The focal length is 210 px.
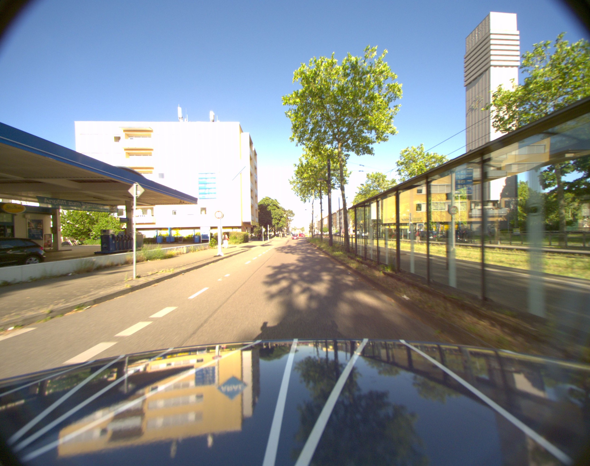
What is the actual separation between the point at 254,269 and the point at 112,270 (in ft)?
20.9

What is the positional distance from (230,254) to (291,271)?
344 inches

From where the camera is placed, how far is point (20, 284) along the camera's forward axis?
6.46 meters

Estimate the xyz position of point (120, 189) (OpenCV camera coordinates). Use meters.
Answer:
(-12.21, -3.16, 14.36)

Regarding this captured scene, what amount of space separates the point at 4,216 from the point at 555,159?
28.7 m

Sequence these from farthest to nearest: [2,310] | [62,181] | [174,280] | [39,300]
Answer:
[62,181]
[174,280]
[39,300]
[2,310]

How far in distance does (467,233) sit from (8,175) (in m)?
29.6

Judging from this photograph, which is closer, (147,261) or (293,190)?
(147,261)

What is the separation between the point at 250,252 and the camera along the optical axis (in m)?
19.1

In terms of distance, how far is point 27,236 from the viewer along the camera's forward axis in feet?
55.3

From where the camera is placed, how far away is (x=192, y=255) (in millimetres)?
15647

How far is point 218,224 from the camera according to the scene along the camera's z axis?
3451cm

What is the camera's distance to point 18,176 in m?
10.4

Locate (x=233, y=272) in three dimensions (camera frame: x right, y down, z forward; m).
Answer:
(-2.80, 1.65, 9.30)

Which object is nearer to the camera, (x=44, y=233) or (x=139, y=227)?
(x=44, y=233)

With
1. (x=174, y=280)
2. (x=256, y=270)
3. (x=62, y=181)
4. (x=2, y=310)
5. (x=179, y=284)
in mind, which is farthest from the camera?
(x=62, y=181)

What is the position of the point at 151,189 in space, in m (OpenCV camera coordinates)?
(-10.10, -3.21, 14.51)

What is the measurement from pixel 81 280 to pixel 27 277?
48.6 inches

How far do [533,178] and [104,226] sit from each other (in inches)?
1577

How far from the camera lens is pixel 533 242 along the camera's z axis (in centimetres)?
250

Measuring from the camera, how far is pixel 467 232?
17.4 meters

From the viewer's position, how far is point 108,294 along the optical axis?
5.72 m

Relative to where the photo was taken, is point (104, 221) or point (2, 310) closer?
point (2, 310)
